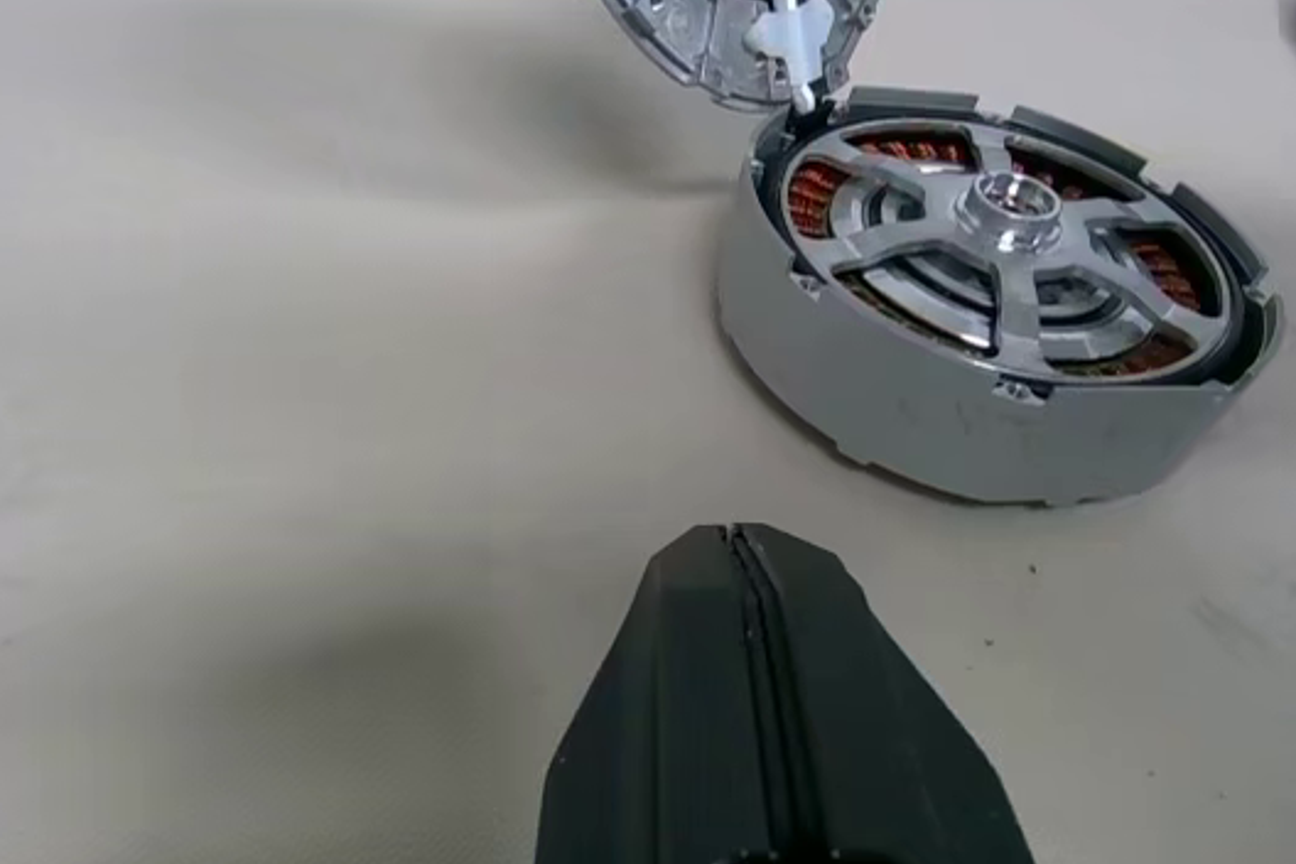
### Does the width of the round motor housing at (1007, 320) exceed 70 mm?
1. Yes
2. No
1

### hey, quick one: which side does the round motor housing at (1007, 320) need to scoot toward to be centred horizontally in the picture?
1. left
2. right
1

